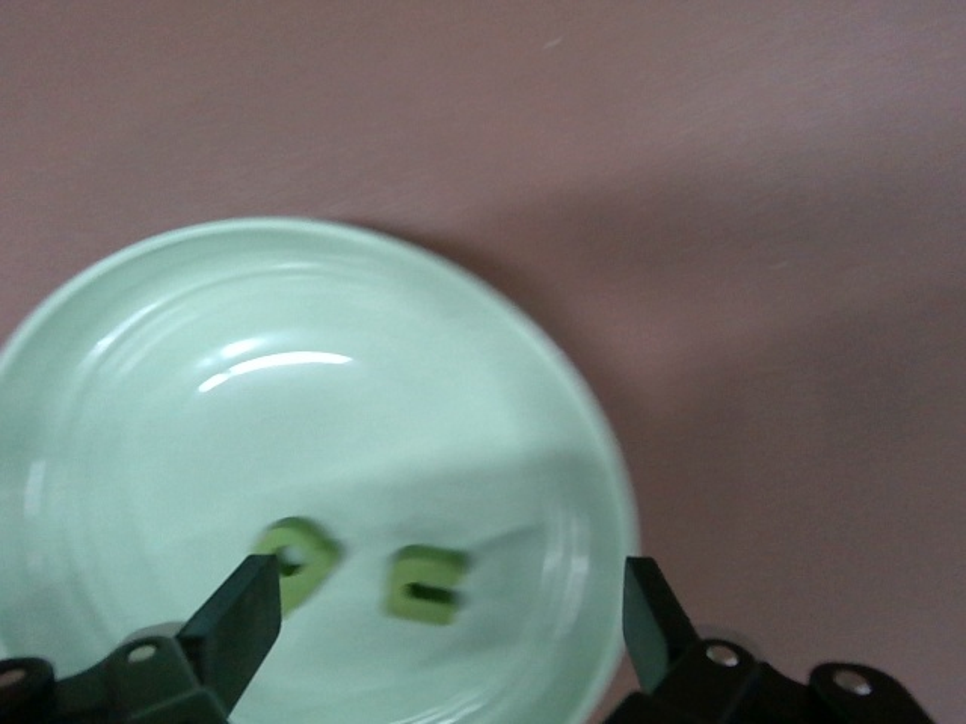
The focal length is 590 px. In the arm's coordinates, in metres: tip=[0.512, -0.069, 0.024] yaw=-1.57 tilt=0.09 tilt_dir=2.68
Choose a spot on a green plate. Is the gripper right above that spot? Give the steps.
Green plate: at (455, 334)
Where the gripper would land: (459, 546)
Error right in the image ≈ 0.001 m
Error up in the image ≈ 0.070 m
Image right, in the arm's axes = (cos(yaw), sin(yaw)) = (cos(-1.57), sin(-1.57)) = (0.001, -1.000)
Image up, in the arm's axes = (-sin(yaw), cos(yaw)) = (1.000, 0.001)
Move = error right × image right + error up × image up = 0.001 × (0.001, -1.000) + 0.070 × (1.000, 0.001) = (0.070, -0.001) m
Target = tip + move = (0.512, -0.069) + (0.070, -0.001) = (0.582, -0.070) m
Distance to move = √(0.070² + (-0.001)²) = 0.070 m
Lined up (within 0.02 m)? 0.070 ≥ 0.02, so no
